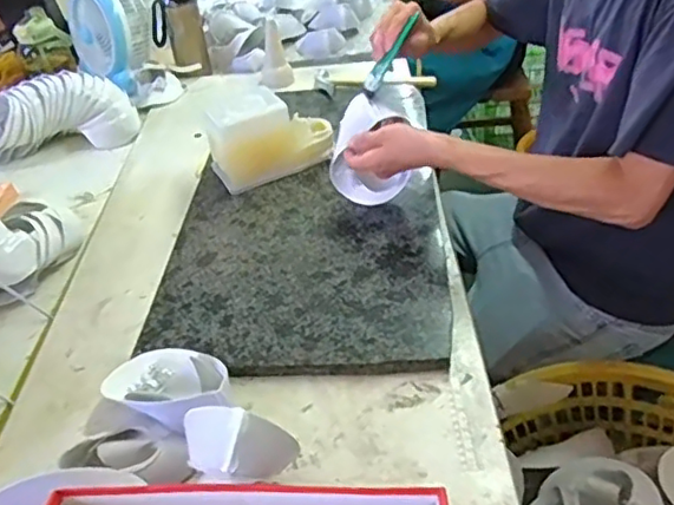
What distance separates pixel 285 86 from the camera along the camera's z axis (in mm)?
1485

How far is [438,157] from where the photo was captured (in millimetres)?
899

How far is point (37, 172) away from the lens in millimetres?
1299

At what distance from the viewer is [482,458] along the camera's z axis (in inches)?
26.94

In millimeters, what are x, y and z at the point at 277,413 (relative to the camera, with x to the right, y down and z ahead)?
(-64, 174, 735)

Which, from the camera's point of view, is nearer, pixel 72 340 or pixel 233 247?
pixel 72 340

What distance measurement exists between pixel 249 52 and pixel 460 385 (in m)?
1.057

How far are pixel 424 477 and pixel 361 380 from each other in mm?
138

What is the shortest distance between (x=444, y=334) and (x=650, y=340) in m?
0.425

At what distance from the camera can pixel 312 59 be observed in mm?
1552

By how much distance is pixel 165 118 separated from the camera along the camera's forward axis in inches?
55.18

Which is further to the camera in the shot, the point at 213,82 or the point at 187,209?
the point at 213,82

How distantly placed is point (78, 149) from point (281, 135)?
1.734ft

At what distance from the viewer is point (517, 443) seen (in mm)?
1047

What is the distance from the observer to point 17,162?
1.349 m

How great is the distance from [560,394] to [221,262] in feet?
1.665

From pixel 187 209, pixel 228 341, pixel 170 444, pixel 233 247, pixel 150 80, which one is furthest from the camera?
pixel 150 80

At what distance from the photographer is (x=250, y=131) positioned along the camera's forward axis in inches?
40.28

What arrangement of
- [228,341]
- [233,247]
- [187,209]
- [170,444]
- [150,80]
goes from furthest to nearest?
[150,80] > [187,209] > [233,247] > [228,341] > [170,444]

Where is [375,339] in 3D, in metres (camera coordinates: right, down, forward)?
(0.045, 0.101, 0.799)

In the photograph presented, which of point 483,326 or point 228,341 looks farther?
point 483,326

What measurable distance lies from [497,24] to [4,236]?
88.0 cm

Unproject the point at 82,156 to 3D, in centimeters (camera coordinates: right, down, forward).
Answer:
(-50.3, -19.0, 131.9)
